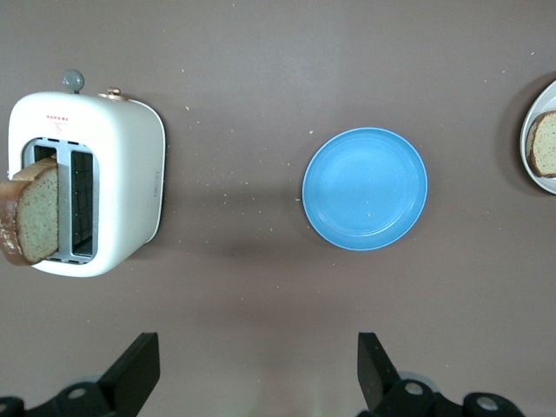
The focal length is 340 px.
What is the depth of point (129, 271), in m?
0.593
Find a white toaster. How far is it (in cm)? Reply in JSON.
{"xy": [107, 141], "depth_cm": 38.0}
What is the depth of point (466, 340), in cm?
62.9
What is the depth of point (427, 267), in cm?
59.1
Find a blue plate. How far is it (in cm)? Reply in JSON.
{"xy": [366, 177], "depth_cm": 54.4}
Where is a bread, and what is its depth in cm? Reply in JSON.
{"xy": [29, 195], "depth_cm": 34.5}
